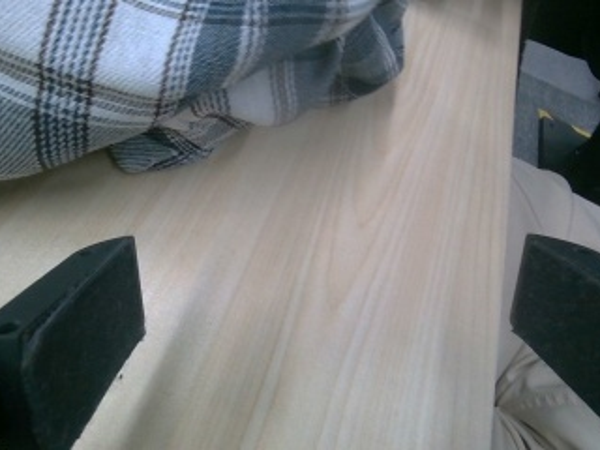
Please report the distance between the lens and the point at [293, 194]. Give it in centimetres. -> 17.7 cm
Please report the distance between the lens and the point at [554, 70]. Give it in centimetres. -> 160.6 cm
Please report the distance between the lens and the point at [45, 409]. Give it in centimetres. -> 5.9 cm
